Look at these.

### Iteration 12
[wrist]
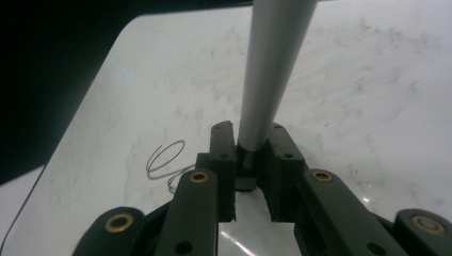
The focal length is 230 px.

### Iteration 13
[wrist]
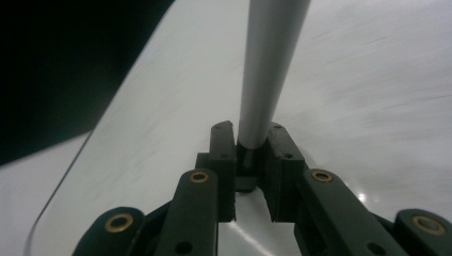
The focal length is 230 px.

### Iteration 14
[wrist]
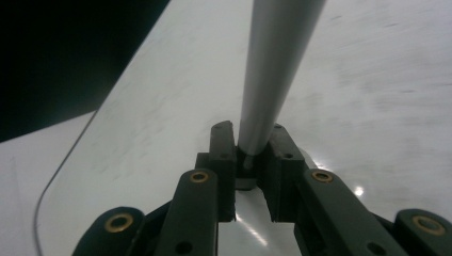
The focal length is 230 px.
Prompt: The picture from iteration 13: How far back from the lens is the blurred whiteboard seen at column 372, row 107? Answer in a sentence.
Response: It's 10.1 cm away.

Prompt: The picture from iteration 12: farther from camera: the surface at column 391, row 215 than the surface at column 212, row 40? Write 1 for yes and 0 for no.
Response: 0

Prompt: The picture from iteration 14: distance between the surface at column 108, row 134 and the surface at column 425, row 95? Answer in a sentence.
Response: The distance is about 21.0 cm.

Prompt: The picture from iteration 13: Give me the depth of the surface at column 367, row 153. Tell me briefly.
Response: Looks like 9.5 cm.

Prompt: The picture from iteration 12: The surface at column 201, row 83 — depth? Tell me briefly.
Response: About 16.5 cm from the camera.

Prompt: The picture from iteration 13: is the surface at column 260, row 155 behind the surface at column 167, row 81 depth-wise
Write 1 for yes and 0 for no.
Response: 0

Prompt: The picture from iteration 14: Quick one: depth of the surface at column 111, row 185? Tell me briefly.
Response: Approximately 17.2 cm.

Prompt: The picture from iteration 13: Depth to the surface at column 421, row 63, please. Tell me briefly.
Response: Estimated at 9.7 cm.

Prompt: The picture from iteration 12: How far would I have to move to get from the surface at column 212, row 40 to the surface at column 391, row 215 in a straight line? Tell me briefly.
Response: roughly 15.3 cm

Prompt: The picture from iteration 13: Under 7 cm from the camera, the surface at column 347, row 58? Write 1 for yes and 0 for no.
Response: 0

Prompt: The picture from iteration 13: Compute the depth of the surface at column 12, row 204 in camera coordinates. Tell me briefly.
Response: Estimated at 29.4 cm.

